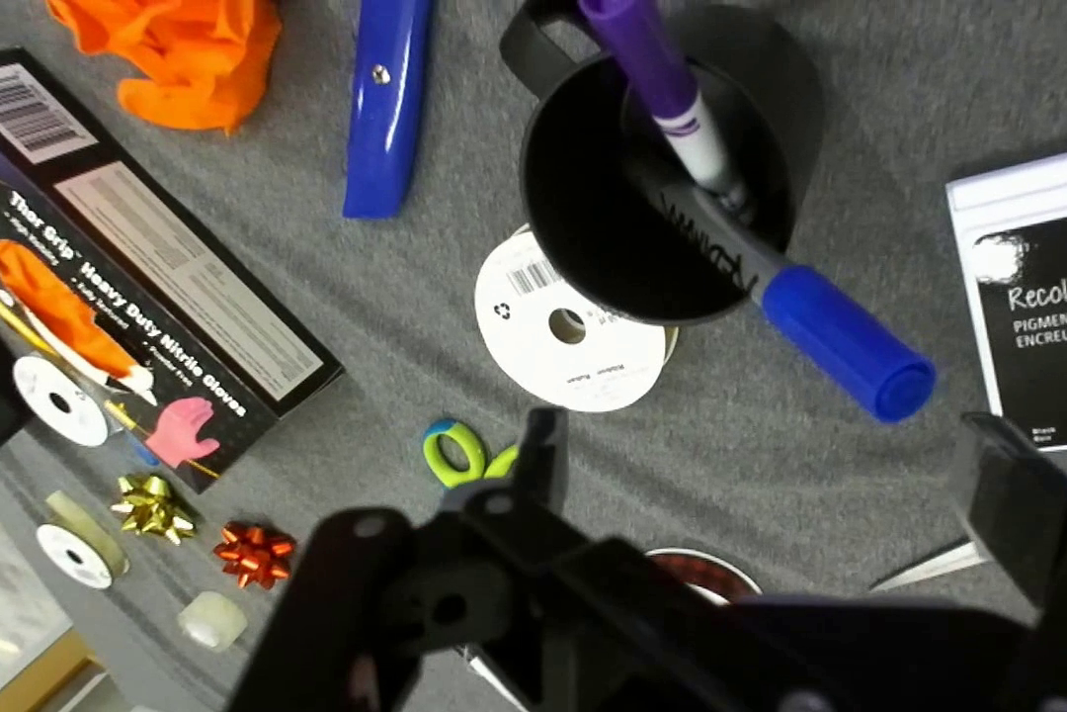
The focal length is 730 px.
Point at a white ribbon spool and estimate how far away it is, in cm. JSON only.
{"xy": [533, 325], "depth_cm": 36.5}
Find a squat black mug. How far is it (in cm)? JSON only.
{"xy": [584, 189], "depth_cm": 24.5}
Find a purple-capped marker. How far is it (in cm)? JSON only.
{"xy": [647, 60], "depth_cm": 16.1}
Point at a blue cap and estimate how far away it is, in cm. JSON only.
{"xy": [840, 337], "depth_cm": 15.8}
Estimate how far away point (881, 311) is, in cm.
30.8
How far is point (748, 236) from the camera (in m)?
0.199
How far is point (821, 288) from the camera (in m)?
0.171
